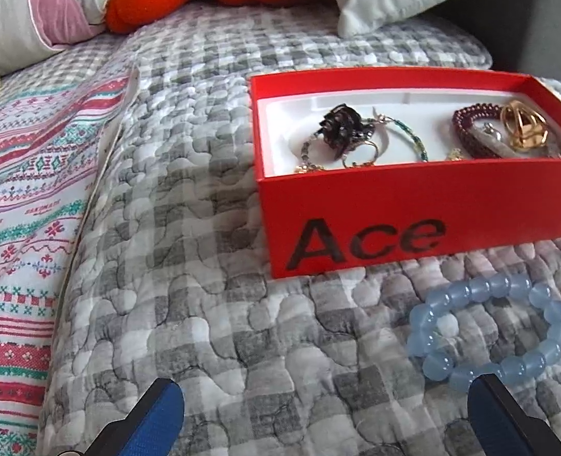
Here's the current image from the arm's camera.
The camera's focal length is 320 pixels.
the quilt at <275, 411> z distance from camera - 12.8 cm
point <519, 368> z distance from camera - 12.5 cm
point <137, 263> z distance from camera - 19.0 cm
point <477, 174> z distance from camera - 13.8 cm
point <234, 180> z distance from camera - 22.7 cm
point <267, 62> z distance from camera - 39.0 cm
